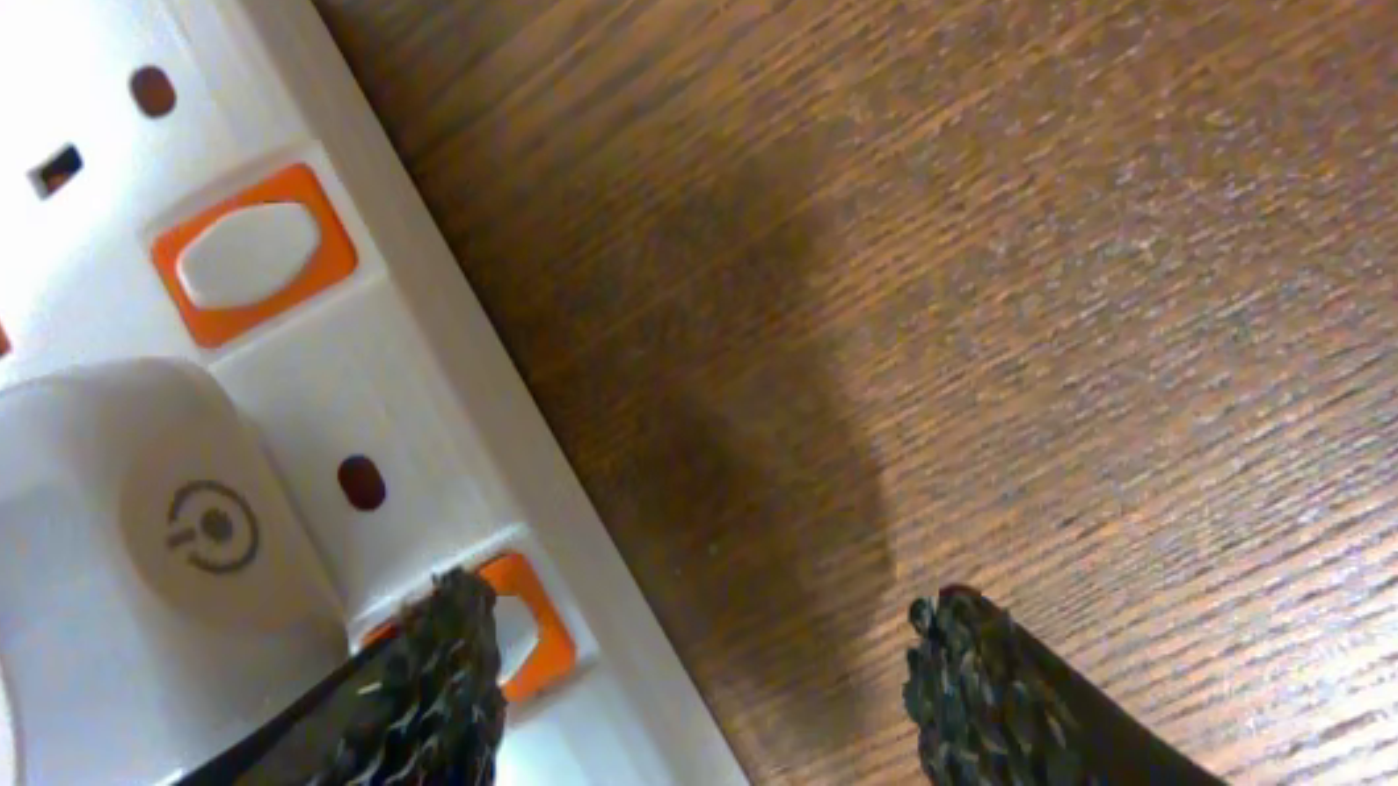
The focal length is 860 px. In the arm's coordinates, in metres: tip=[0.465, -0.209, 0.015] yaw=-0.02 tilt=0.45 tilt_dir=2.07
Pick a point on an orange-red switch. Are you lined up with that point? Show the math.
Orange-red switch: pixel (536, 631)
Going straight down, the gripper lands at: (756, 559)
Error right in the picture ≈ -0.022 m
Error up in the picture ≈ -0.003 m
Picture right, in the arm's axes = (cos(yaw), sin(yaw)) = (cos(-0.02), sin(-0.02)) = (1.000, -0.020)
Picture up, in the arm's axes = (-sin(yaw), cos(yaw)) = (0.020, 1.000)
Move = error right × picture right + error up × picture up = -0.022 × (1.000, -0.020) + (-0.003) × (0.020, 1.000) = (-0.022, -0.003) m
New position = tip + move = (0.465, -0.209) + (-0.022, -0.003) = (0.443, -0.212) m
Distance to move = √((-0.022)² + (-0.003)²) = 0.022 m
Lined up (within 0.02 m)? 0.022 ≥ 0.02, so no
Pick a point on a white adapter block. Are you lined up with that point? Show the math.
White adapter block: pixel (109, 534)
Going straight down, the gripper lands at: (756, 559)
Error right in the picture ≈ -0.046 m
Error up in the picture ≈ 0.016 m
Picture right, in the arm's axes = (cos(yaw), sin(yaw)) = (cos(-0.02), sin(-0.02)) = (1.000, -0.020)
Picture up, in the arm's axes = (-sin(yaw), cos(yaw)) = (0.020, 1.000)
Move = error right × picture right + error up × picture up = -0.046 × (1.000, -0.020) + 0.016 × (0.020, 1.000) = (-0.046, 0.017) m
New position = tip + move = (0.465, -0.209) + (-0.046, 0.017) = (0.419, -0.192) m
Distance to move = √((-0.046)² + 0.017²) = 0.049 m
Lined up (within 0.02 m)? 0.049 ≥ 0.02, so no
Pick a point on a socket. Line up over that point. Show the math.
Socket: pixel (415, 367)
Going straight down, the gripper lands at: (756, 559)
Error right in the picture ≈ -0.039 m
Error up in the picture ≈ 0.027 m
Picture right, in the arm's axes = (cos(yaw), sin(yaw)) = (cos(-0.02), sin(-0.02)) = (1.000, -0.020)
Picture up, in the arm's axes = (-sin(yaw), cos(yaw)) = (0.020, 1.000)
Move = error right × picture right + error up × picture up = -0.039 × (1.000, -0.020) + 0.027 × (0.020, 1.000) = (-0.038, 0.028) m
New position = tip + move = (0.465, -0.209) + (-0.038, 0.028) = (0.427, -0.181) m
Distance to move = √((-0.038)² + 0.028²) = 0.047 m
Lined up to begin with (within 0.02 m)? 0.047 ≥ 0.02, so no
